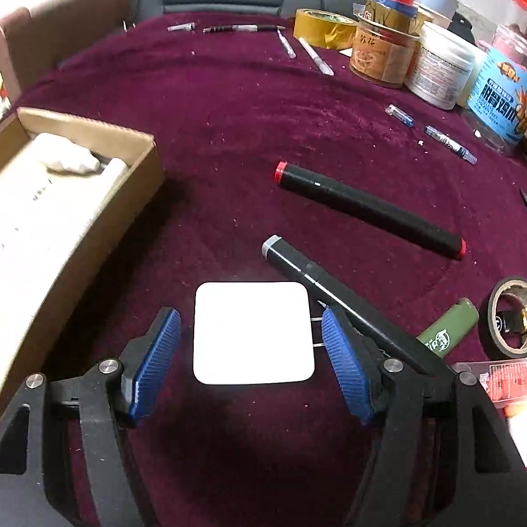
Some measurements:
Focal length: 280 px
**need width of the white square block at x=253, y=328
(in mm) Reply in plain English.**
The white square block at x=253, y=328: about 49 millimeters.

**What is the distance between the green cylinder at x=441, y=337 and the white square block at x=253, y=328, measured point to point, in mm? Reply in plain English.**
Around 105 millimeters, point to point.

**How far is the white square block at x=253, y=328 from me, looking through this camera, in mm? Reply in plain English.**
Depth: 109 millimeters.

